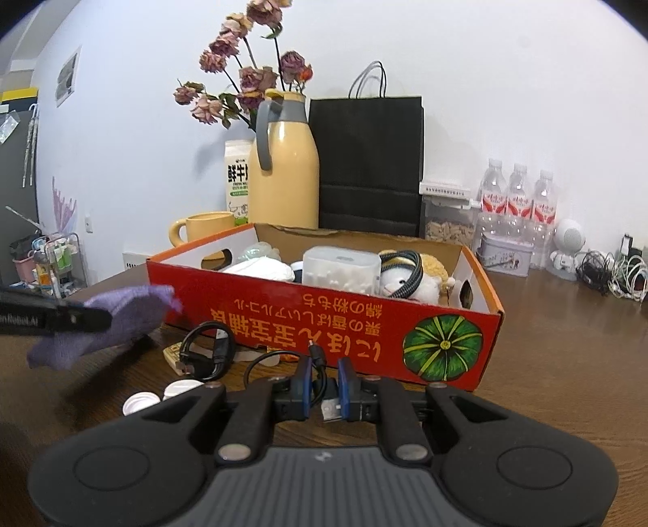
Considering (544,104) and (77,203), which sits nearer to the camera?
(544,104)

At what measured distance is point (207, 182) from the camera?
2.851 feet

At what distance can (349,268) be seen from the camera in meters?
0.242

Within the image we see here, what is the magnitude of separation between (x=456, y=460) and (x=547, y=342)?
1.089ft

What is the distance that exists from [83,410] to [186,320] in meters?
0.142

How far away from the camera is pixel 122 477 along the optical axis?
4.0 centimetres

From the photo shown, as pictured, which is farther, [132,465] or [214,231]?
[214,231]

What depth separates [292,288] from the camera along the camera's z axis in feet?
0.734

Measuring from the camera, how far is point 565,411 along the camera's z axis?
0.584 ft

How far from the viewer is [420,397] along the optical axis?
8.8 centimetres

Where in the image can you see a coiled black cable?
(207,353)

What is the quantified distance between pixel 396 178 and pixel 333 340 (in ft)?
1.447

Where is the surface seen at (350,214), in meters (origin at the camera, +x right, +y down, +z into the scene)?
(0.054, -0.165, 0.624)

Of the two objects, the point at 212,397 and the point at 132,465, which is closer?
the point at 132,465

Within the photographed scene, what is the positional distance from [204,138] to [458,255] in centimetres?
83.8

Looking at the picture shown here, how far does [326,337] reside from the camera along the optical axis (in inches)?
9.17

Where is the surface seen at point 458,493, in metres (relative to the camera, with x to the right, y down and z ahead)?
(0.024, 0.036, 0.041)

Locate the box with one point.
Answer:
[324, 320]

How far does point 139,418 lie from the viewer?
6.1 cm

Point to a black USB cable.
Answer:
[320,365]
